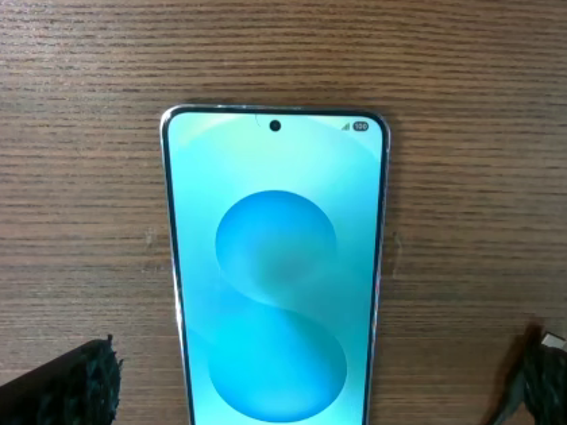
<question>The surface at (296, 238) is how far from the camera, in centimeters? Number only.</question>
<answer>14.7</answer>
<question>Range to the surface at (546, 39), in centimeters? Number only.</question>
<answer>13.0</answer>
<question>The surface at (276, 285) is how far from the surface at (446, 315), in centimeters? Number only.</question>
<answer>6.7</answer>
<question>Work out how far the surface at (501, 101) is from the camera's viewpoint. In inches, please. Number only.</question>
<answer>5.4</answer>
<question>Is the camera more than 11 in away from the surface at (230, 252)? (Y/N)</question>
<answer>N.</answer>
